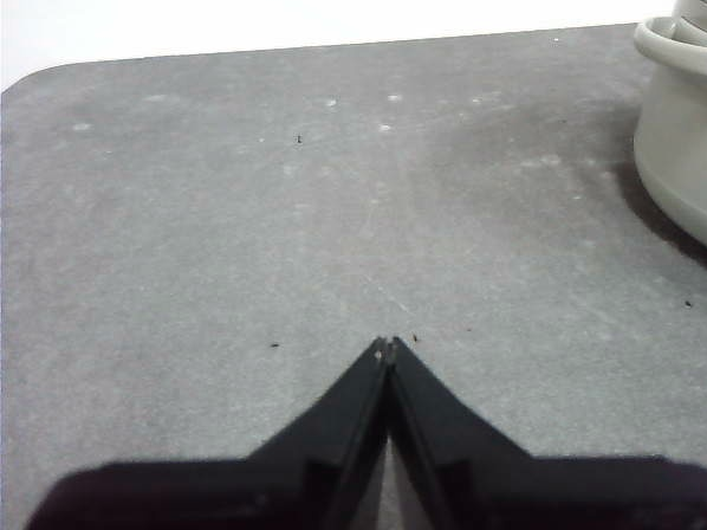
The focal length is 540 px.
Query: The pot at (705, 162): still ahead of the fingertips after they advance 100 millimeters in the direction they face? Reply YES or NO.
Result: YES
Query: How big a vertical shift, in the gripper's frame, aims the gripper at the pot at (705, 162)? Measure in mm. A rough figure will do.
Result: 15 millimeters up
Query: how much left or right till im lined up with the pot at (705, 162)
Measure in mm. A rough figure will do.
Result: 164 millimeters to the right
